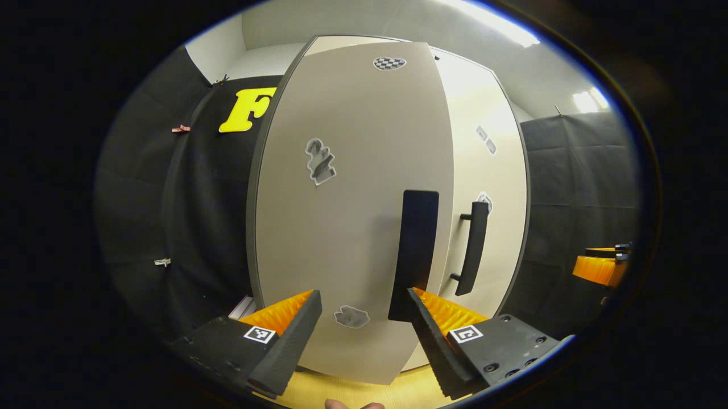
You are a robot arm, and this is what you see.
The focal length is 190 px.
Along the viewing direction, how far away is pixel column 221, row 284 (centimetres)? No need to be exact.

58 cm

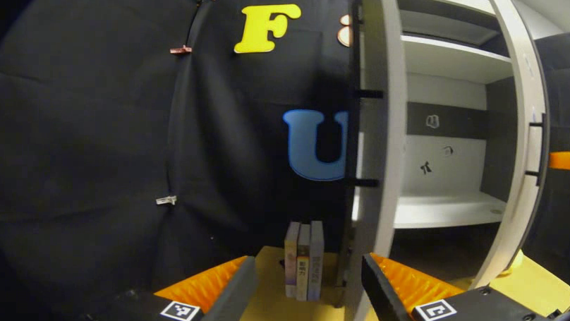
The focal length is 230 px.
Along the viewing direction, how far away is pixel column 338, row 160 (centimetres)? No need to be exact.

85 cm

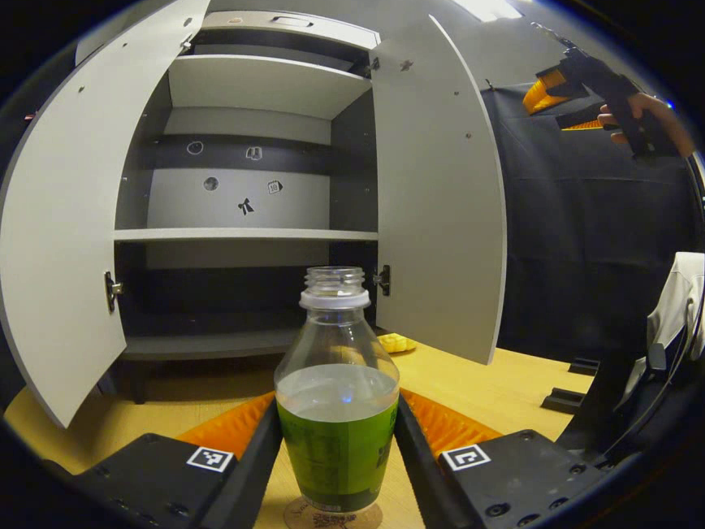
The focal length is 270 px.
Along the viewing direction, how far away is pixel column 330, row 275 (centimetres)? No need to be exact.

11 cm

